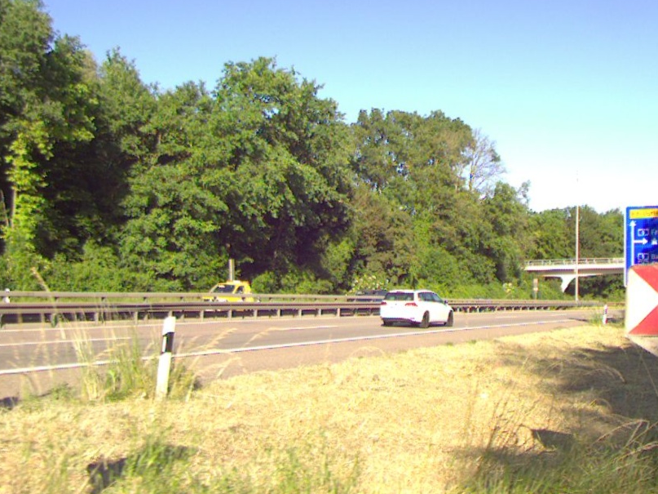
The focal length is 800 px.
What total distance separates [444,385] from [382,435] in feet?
15.6

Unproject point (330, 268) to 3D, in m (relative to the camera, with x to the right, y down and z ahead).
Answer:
(0.13, 2.00, 77.87)

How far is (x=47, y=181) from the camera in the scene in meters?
54.7

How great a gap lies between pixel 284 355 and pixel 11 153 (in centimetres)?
3848

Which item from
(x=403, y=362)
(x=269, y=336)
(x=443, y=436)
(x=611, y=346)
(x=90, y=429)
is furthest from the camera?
(x=611, y=346)

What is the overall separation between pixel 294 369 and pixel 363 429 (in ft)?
15.9

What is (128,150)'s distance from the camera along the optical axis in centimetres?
6394

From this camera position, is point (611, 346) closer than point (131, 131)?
Yes

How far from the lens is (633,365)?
17.4 metres

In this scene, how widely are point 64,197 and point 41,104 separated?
1239cm

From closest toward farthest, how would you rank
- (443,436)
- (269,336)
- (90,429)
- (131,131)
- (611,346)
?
(90,429), (443,436), (269,336), (611,346), (131,131)

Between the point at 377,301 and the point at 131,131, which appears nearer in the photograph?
the point at 377,301

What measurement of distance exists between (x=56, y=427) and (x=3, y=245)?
43.2m

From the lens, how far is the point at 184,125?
57116 mm

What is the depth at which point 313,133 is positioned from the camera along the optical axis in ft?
220

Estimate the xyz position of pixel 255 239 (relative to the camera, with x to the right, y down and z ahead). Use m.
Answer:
(-6.65, -0.61, 73.50)

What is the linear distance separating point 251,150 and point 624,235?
3079 centimetres

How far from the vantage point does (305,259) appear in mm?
75721

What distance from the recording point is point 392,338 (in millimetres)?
21164

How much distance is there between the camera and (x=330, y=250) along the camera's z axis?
7796cm

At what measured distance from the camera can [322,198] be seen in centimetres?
7998

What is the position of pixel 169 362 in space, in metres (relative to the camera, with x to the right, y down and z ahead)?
(-2.05, 1.43, 10.26)

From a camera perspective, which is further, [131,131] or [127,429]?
[131,131]
